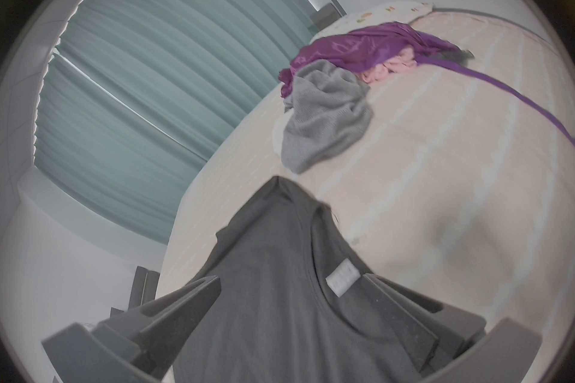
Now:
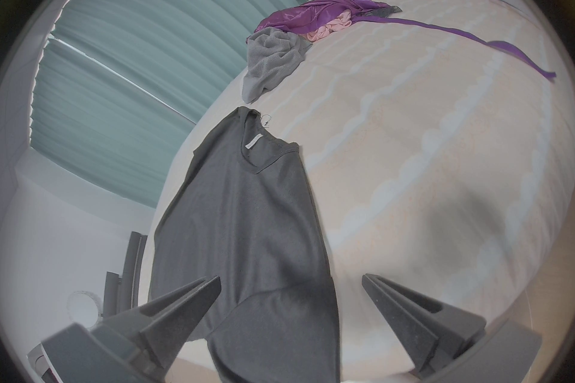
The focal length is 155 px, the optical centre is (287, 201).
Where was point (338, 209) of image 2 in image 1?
out of view
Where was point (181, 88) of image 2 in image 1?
[189, 121]
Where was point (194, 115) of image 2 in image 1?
[203, 150]
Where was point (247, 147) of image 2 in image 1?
[331, 284]
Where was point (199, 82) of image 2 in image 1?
[208, 115]
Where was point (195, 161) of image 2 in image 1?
[221, 247]
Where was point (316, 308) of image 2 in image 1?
out of view
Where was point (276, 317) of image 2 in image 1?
out of view
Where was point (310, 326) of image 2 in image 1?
out of view
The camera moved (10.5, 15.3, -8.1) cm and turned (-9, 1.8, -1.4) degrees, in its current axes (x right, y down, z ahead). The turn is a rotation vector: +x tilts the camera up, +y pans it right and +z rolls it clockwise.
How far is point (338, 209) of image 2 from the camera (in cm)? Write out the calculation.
In image 1: out of view, so can't triangulate
Depth ≈ 12.1 cm
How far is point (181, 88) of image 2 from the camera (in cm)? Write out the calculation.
In image 1: (189, 121)
Lens distortion: too large to triangulate
Depth ≈ 107.7 cm
